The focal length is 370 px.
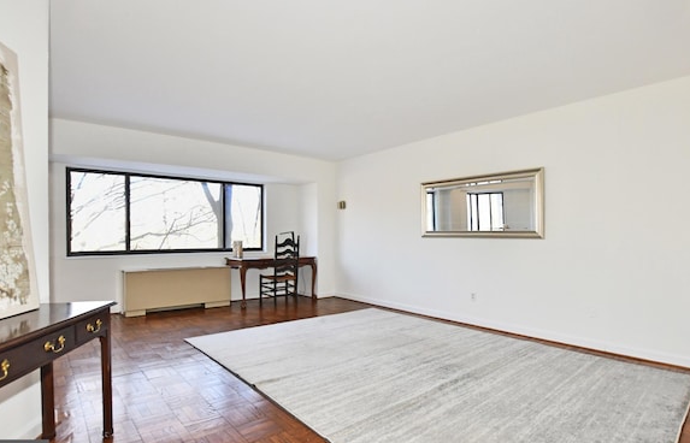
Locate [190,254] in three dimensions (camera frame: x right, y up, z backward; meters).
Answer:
(-2.45, -0.53, -6.02)

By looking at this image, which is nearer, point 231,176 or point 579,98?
point 579,98

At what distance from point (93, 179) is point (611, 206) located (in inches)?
247

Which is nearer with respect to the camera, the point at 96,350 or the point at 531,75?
the point at 531,75

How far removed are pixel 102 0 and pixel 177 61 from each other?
0.76 m

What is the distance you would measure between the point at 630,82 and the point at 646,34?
922 mm

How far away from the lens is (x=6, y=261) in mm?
1677

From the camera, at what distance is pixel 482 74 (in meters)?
3.04

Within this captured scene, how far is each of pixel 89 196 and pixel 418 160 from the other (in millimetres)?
4586

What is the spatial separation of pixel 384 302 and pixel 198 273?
288 centimetres

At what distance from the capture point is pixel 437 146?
503cm

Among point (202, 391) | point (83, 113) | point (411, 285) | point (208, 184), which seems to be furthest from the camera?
point (208, 184)

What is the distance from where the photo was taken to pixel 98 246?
5270 mm

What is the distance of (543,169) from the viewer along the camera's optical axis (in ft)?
12.9

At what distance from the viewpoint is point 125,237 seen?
18.0 feet

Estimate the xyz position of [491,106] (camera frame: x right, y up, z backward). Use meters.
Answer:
(1.52, 1.19, -3.82)

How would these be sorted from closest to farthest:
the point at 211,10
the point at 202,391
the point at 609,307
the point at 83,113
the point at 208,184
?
the point at 211,10
the point at 202,391
the point at 609,307
the point at 83,113
the point at 208,184

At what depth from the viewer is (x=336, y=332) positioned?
4131mm

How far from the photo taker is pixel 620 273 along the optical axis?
3.38m

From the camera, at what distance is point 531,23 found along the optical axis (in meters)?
2.28

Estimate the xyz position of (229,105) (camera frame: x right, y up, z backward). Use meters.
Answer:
(-1.17, 1.18, -3.82)

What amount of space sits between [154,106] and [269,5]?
2287 millimetres
